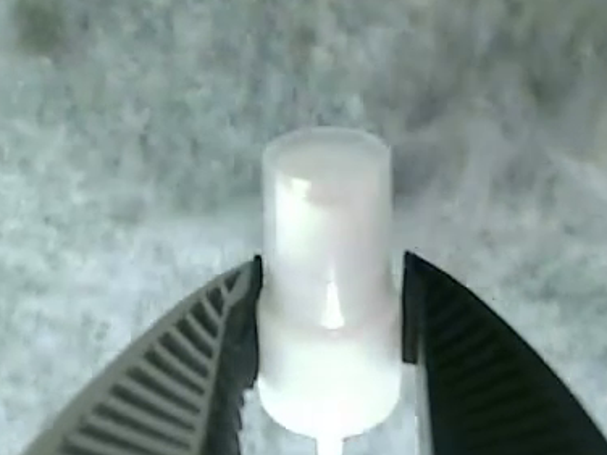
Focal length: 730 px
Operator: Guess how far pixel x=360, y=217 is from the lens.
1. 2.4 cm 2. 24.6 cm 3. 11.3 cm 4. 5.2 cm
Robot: 3
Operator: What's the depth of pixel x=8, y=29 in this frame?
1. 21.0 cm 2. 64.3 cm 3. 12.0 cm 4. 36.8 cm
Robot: 3
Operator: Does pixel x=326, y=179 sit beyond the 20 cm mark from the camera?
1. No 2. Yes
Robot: 1
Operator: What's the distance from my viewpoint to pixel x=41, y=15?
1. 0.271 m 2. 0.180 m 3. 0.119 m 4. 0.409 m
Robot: 3
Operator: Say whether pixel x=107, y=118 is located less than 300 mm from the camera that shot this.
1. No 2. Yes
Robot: 2
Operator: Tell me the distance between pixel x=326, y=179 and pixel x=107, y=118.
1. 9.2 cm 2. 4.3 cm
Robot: 2
